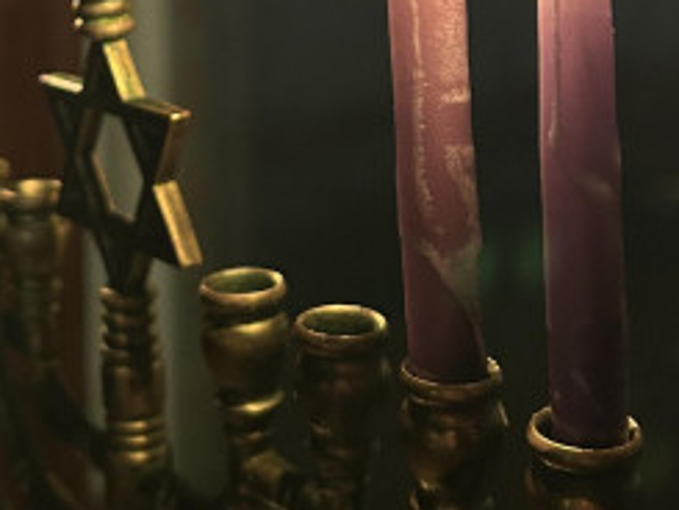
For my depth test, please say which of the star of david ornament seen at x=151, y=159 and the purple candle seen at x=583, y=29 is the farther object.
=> the star of david ornament
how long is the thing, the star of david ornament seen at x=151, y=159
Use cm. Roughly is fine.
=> 4 cm
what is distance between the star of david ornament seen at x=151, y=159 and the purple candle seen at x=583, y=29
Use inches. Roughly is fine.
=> 4 in
